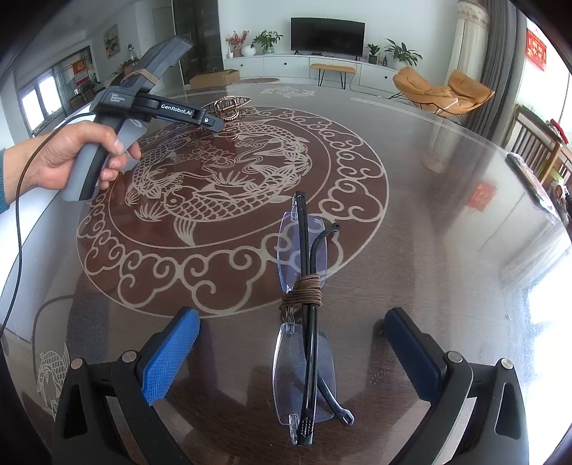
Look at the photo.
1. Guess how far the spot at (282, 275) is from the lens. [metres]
About 0.131 m
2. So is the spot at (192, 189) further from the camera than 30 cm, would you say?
Nope
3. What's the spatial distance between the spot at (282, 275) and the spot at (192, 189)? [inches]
About 4.7 in
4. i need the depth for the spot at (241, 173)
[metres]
About 0.192 m
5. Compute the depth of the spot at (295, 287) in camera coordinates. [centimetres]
About 9.9 cm
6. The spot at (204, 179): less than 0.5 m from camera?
Yep
